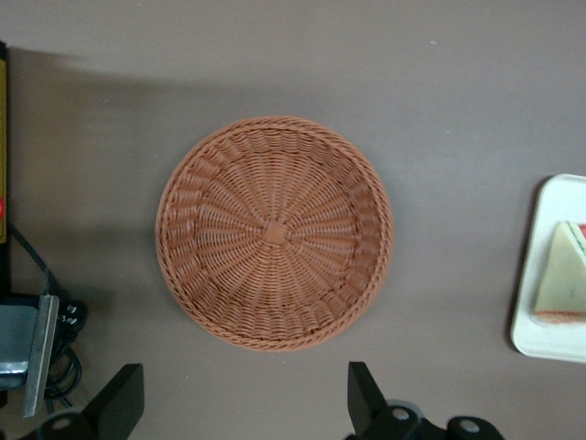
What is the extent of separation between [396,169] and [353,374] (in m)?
0.401

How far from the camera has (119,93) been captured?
467 millimetres

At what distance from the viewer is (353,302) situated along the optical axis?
459mm

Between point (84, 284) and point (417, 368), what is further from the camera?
point (417, 368)

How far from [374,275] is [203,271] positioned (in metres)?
0.226

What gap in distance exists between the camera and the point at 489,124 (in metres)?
0.492

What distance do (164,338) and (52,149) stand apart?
0.296 metres

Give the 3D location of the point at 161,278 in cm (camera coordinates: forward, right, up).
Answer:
(49.0, -18.5, -7.4)

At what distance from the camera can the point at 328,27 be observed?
1.546ft

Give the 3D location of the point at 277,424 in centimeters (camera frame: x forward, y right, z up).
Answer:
(51.6, -2.6, -29.2)

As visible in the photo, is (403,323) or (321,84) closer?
(321,84)

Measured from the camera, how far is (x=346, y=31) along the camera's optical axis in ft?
1.551

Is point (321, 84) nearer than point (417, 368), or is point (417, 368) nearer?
point (321, 84)

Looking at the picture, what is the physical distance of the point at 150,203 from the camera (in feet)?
1.577

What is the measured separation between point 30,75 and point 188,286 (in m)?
0.343

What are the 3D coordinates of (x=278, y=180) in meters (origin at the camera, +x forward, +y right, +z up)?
(0.471, -0.022, 0.059)

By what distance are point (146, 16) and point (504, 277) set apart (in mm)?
610

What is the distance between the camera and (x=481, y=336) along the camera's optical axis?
0.518 metres

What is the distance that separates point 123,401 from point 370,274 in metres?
0.364

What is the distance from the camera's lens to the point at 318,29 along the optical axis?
471 millimetres

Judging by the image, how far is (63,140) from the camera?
0.469m
